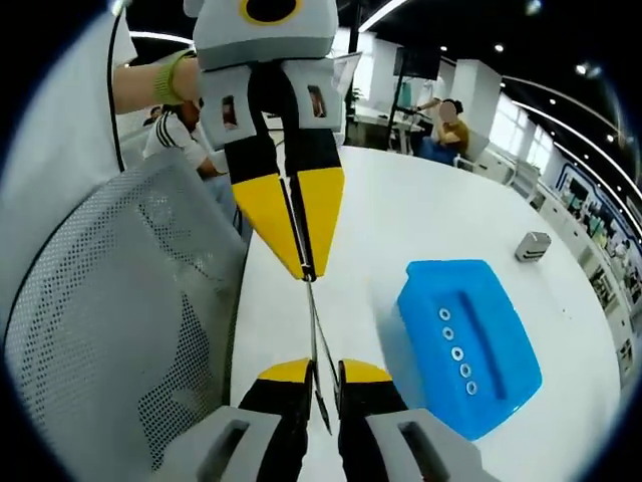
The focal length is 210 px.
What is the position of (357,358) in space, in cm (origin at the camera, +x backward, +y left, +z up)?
(-16.9, -3.0, -9.1)

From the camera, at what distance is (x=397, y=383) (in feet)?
0.502

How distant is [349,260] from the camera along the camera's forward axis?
255 millimetres

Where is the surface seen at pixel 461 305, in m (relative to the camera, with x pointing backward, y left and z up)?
(-0.213, -0.167, -0.060)

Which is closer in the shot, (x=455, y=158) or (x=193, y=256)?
(x=193, y=256)

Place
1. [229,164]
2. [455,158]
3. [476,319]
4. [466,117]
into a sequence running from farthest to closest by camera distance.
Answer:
[466,117]
[455,158]
[476,319]
[229,164]

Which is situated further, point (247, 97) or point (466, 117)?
point (466, 117)

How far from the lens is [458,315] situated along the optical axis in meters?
0.203

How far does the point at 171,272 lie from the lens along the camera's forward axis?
152mm

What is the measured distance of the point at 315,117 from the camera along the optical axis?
8.4cm

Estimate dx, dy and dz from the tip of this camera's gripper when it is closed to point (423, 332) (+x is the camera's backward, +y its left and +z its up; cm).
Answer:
(-3.2, -8.1, -0.4)

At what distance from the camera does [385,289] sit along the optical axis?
0.227m

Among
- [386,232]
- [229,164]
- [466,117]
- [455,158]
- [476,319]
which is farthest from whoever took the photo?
[466,117]

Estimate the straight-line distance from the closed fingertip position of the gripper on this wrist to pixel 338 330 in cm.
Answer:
6.4

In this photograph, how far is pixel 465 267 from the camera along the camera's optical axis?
0.196m

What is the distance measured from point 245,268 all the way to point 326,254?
17.2cm

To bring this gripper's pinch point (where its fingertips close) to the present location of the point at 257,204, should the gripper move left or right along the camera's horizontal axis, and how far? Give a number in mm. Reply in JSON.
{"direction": "left", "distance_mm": 30}

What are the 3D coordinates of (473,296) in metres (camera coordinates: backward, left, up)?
(-0.207, -0.182, -0.050)

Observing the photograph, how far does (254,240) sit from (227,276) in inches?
2.58

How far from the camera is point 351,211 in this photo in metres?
0.336

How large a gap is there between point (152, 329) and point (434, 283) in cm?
27.7

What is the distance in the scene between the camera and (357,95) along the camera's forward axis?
2.321 m

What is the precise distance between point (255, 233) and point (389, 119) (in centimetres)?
182.1

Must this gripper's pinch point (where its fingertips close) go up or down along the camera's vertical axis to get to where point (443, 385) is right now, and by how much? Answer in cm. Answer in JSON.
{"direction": "down", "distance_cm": 3.6}

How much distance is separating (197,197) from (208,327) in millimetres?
133

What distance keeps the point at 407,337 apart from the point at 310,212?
167mm
